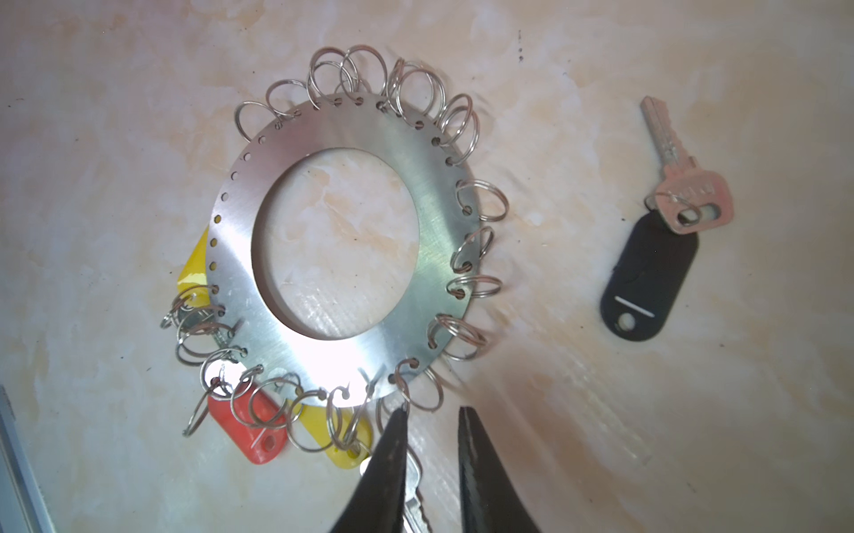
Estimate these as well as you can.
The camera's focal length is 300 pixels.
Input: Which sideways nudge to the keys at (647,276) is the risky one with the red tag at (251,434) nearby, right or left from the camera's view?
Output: left
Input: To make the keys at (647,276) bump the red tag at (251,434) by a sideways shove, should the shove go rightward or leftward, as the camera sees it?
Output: leftward
